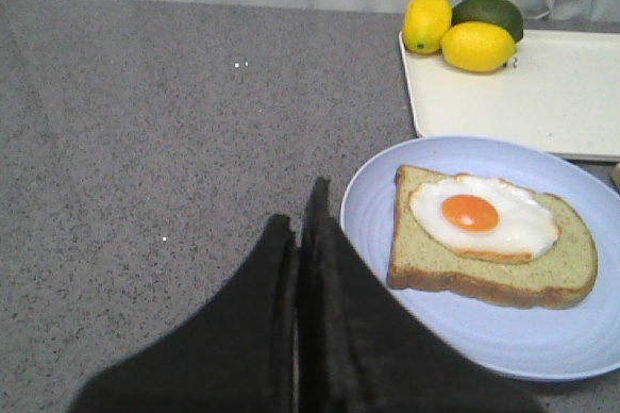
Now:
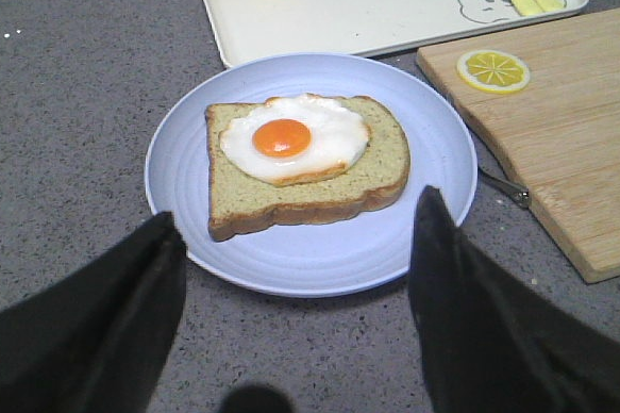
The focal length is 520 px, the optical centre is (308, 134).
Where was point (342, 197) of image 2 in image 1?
[522, 285]
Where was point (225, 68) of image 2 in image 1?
[418, 136]
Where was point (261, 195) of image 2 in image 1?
[441, 259]
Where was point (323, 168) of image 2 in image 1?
[508, 253]
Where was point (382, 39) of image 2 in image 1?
[577, 146]
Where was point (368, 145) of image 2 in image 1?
[555, 243]
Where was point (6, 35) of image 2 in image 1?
[237, 65]
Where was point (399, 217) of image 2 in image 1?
[575, 323]
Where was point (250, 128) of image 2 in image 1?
[439, 195]
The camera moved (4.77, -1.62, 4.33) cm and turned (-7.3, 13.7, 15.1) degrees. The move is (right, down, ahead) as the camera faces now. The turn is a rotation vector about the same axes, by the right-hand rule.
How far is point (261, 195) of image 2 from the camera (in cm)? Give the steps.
Same point in image 1: (441, 259)
Lens distortion: small
Without the rotation = (441, 259) rotated by (7.3, -13.7, -15.1) degrees = (332, 167)
Parallax in x = 332 - 261 = 71 px
Pixels from centre = 332 - 308 = 24 px
Depth = (focal length * move right - pixels from centre * move ahead) / parallax = (520 * 4.77 - 24 * 4.33) / 71 = (2480.4 - 103.92) / 71 = 2376.48 / 71 = 33.5 cm
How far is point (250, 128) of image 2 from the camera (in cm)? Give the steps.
Same point in image 1: (439, 195)
Lens distortion: small
Without the rotation = (439, 195) rotated by (7.3, -13.7, -15.1) degrees = (315, 109)
Parallax in x = 315 - 250 = 65 px
Pixels from centre = 315 - 308 = 7 px
Depth = (focal length * move right - pixels from centre * move ahead) / parallax = (520 * 4.77 - 7 * 4.33) / 65 = (2480.4 - 30.31) / 65 = 2450.09 / 65 = 37.7 cm
